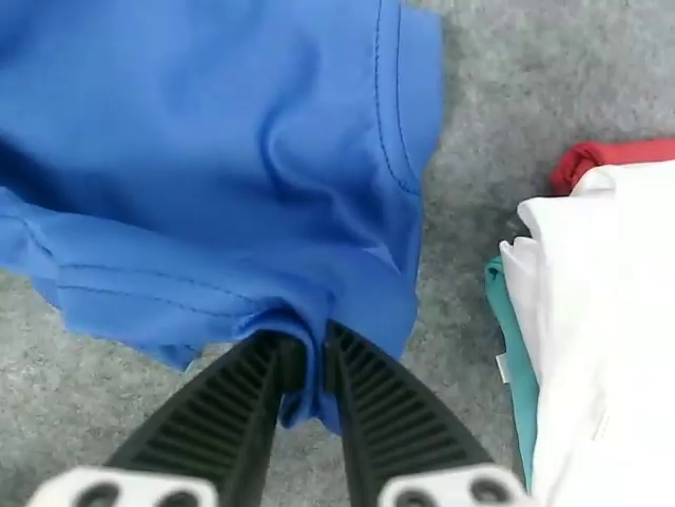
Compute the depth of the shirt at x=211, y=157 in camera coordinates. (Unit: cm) 20.7 cm
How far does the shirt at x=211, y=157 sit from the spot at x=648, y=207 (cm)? 17.3 cm
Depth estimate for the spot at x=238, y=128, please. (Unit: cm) 20.6 cm
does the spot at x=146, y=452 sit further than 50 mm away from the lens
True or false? true
